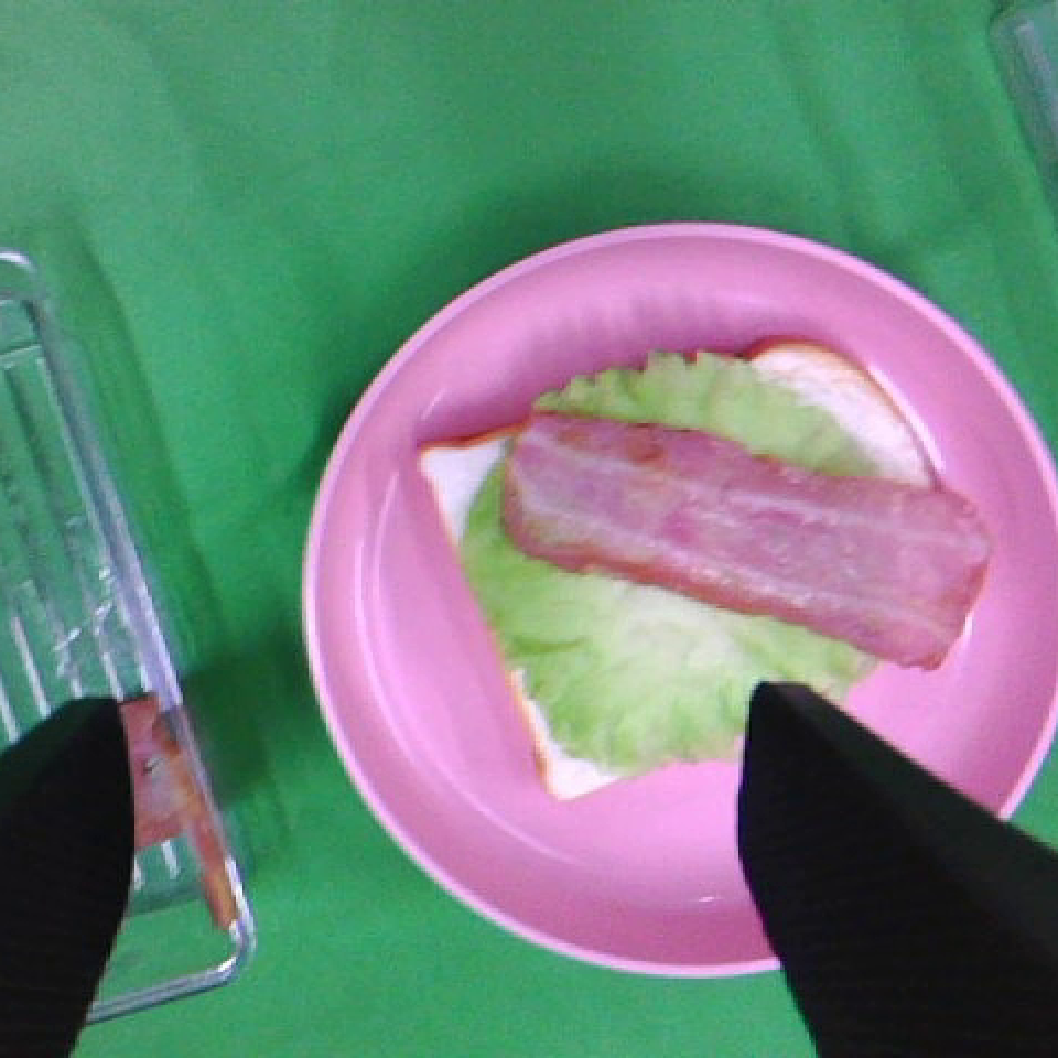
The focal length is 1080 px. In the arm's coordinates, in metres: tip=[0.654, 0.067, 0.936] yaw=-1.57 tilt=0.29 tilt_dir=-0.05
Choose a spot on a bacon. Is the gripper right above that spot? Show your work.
Bacon: at (743, 532)
Going straight down, the gripper lands at: (404, 540)
Offset right in the picture ≈ 0.091 m
Offset up in the picture ≈ 0.008 m
Picture right, in the arm's axes = (cos(yaw), sin(yaw)) = (cos(-1.57), sin(-1.57)) = (0.001, -1.000)
Picture up, in the arm's axes = (-sin(yaw), cos(yaw)) = (1.000, 0.001)
Move = offset right × picture right + offset up × picture up = 0.091 × (0.001, -1.000) + 0.008 × (1.000, 0.001) = (0.008, -0.091) m
Goal = tip + move = (0.654, 0.067) + (0.008, -0.091) = (0.662, -0.024) m
Distance to move = √(0.008² + (-0.091)²) = 0.091 m
Lined up (within 0.02 m)? 0.091 ≥ 0.02, so no
